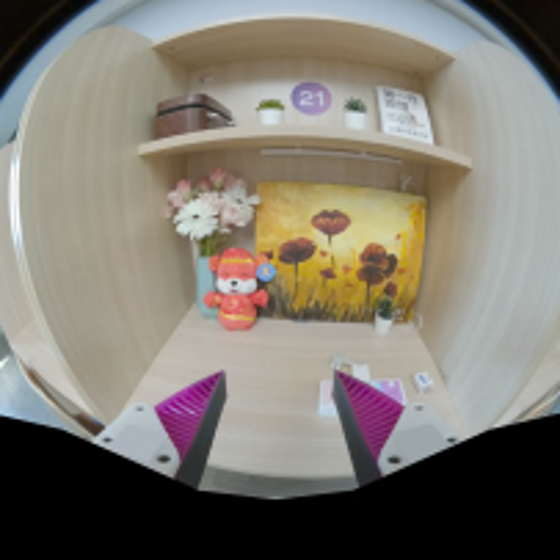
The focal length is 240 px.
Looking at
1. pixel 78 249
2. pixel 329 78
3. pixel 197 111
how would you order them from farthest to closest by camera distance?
pixel 329 78 > pixel 197 111 > pixel 78 249

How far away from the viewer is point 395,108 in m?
0.48

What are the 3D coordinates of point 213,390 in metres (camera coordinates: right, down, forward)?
(-0.037, 0.062, 0.123)

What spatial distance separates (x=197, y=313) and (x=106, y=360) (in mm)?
406

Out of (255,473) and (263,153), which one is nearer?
(255,473)

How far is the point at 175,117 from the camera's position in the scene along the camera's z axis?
0.39m

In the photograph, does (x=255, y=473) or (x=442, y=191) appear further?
(x=442, y=191)

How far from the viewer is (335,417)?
1.373 ft

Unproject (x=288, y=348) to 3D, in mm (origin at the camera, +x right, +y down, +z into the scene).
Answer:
(22, 180, 615)

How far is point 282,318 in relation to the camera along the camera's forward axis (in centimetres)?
72.7

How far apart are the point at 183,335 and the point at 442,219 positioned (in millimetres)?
801

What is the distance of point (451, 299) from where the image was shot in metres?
0.49

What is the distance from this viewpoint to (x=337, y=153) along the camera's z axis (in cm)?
58.2

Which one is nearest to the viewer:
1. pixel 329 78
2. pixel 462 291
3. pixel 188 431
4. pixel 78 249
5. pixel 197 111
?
pixel 188 431

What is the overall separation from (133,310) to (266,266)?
0.37 meters

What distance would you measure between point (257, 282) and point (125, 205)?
1.392 feet

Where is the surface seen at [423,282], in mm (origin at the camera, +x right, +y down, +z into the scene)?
(438, 8, 644)

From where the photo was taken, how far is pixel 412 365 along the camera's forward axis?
0.53 meters

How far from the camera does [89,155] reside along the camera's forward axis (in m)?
0.28

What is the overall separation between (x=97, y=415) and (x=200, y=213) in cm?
54.6

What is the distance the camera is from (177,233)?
672 mm

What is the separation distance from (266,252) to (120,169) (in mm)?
448

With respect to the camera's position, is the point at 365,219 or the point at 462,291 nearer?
the point at 462,291
